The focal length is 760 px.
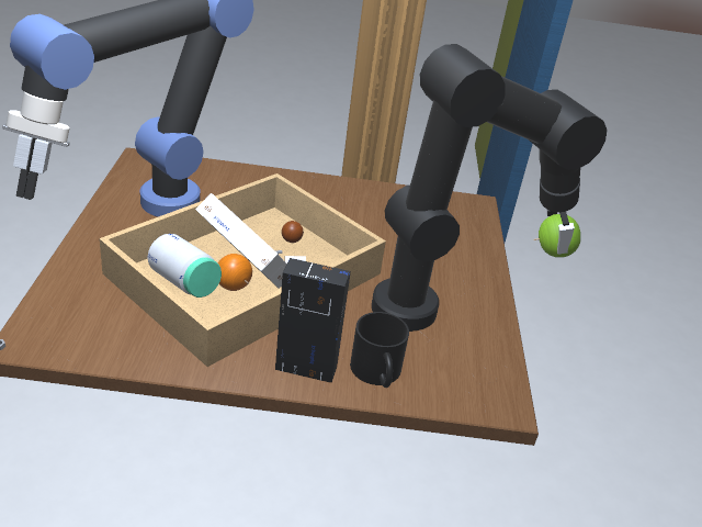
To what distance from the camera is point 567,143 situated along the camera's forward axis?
1.115m

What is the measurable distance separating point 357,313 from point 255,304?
0.209 m

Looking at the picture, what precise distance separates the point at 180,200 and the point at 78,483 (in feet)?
2.473

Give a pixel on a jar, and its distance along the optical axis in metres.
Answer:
(184, 265), 1.243 metres

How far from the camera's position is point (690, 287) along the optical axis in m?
2.729

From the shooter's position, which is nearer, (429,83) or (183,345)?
(429,83)

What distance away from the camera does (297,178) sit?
1683mm

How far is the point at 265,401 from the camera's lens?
1.140 m

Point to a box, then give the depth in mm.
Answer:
[242,238], 1264 mm

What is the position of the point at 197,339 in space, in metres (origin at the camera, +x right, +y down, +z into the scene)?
(-0.235, 0.117, 1.163)

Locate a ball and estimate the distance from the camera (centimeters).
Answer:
[292,232], 144.1 centimeters

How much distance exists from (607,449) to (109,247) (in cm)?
143.9

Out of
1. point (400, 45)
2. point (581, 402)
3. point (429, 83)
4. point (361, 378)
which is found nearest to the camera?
point (429, 83)

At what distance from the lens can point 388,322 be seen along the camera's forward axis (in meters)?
1.211

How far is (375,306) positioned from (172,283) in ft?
1.143

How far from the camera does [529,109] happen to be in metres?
1.104

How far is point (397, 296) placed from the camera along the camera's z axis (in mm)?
1289

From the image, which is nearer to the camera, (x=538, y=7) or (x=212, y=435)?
(x=212, y=435)

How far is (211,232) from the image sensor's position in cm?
146.4

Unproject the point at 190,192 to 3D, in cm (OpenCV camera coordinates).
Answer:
(-32.1, -14.1, 151.5)

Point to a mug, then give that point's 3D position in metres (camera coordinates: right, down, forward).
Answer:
(378,358), at (0.042, 0.144, 1.152)
